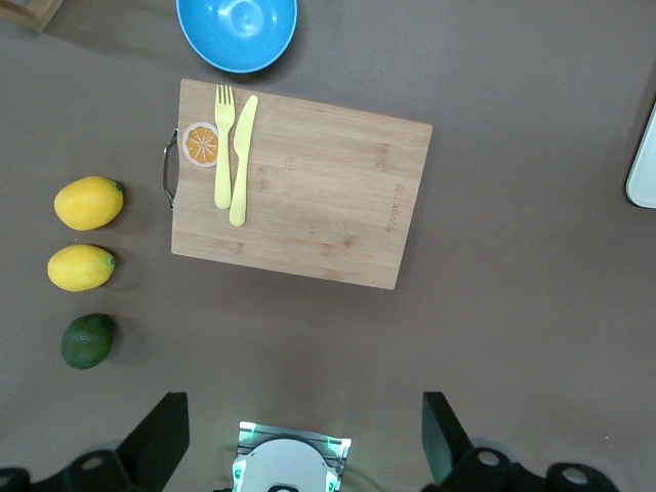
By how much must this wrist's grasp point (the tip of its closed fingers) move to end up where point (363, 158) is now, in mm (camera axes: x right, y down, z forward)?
(53, -184, 361)

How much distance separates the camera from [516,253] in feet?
1.91

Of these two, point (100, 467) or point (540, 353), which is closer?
point (100, 467)

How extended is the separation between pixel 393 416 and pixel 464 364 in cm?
14.9

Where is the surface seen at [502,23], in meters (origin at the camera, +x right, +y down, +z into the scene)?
(0.214, -0.283, 0.490)

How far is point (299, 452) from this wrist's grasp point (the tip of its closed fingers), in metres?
0.58

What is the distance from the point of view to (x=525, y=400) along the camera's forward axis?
656 mm

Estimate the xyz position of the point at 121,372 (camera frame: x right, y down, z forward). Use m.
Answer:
(-0.333, 0.194, 0.627)

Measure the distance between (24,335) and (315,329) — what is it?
1.466 ft

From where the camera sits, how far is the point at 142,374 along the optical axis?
2.060 feet

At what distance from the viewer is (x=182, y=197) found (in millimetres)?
536

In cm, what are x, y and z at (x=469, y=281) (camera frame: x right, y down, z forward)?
(20.7, 4.6, 59.2)

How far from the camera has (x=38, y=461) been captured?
677 millimetres

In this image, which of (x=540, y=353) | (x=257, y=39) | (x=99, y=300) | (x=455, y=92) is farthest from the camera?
(x=540, y=353)

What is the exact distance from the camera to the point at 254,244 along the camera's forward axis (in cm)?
56.0

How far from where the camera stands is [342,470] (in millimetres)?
695

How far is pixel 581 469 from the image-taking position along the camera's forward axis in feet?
0.32

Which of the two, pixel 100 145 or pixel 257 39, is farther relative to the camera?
pixel 100 145

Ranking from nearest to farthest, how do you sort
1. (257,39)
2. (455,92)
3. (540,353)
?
(257,39), (455,92), (540,353)

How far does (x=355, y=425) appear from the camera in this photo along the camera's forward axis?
66.6 centimetres

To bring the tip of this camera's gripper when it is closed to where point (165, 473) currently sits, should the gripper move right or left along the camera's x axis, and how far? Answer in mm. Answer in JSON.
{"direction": "left", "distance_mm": 45}

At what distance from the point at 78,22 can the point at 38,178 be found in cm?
21.0

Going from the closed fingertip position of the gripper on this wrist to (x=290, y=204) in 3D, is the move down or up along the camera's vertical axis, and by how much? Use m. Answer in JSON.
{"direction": "up", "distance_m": 0.125}

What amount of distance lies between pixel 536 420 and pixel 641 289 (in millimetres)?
270

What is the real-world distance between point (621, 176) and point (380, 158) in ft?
1.12

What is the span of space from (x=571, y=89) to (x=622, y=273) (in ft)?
0.94

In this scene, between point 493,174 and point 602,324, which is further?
point 602,324
